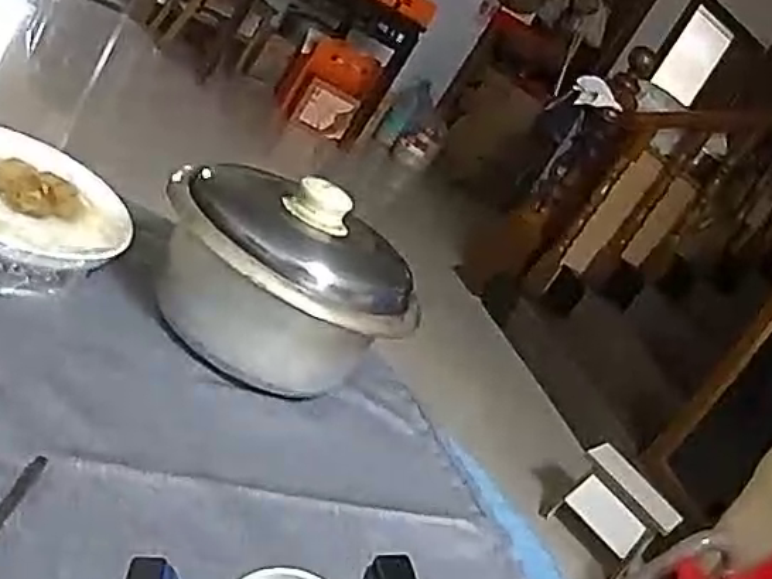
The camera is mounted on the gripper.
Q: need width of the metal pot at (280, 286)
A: 19.1 centimetres
